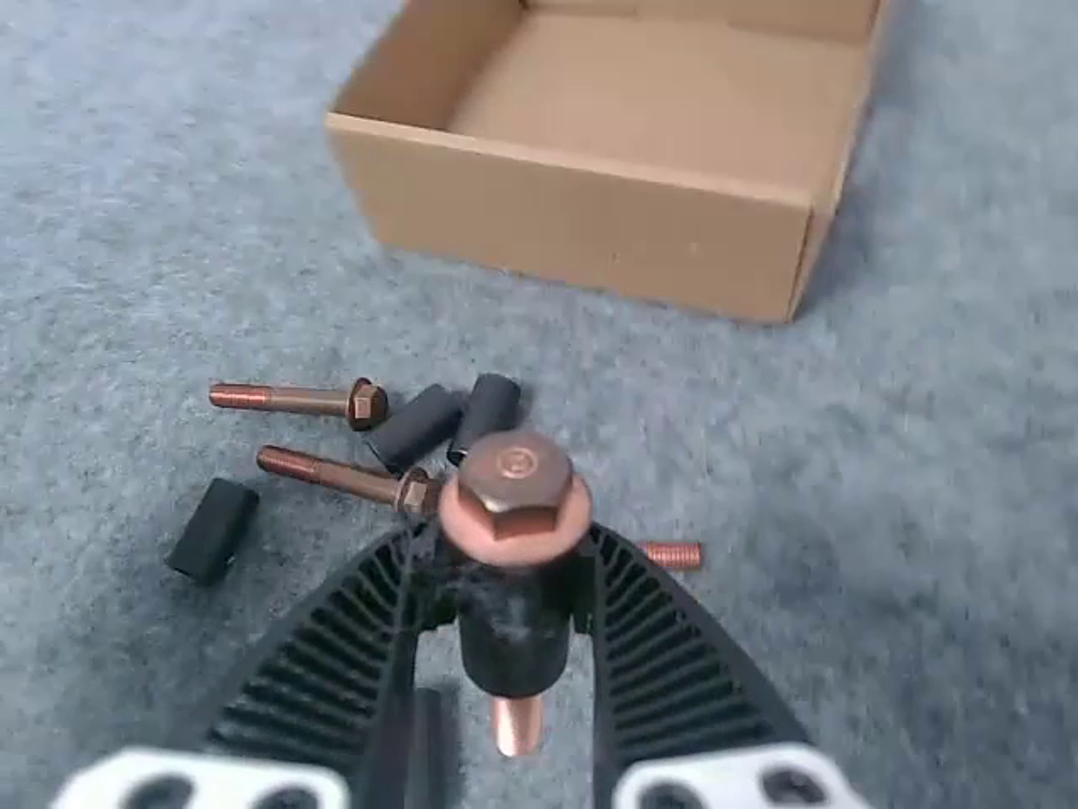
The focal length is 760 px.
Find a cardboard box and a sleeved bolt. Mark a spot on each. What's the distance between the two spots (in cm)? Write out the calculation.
Cardboard box: pixel (592, 219), depth ≈ 27.7 cm
Sleeved bolt: pixel (514, 491), depth ≈ 11.1 cm
Gap in the image plane ≈ 8.1 cm
Depth gap = 27.7 − 11.1 = 16.6 cm
Total distance = √(gap in the image plane² + depth gap²) = √(8.1² + 16.6²) = 18.5 cm
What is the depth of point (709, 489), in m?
0.267
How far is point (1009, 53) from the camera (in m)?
0.360
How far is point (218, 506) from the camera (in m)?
0.275
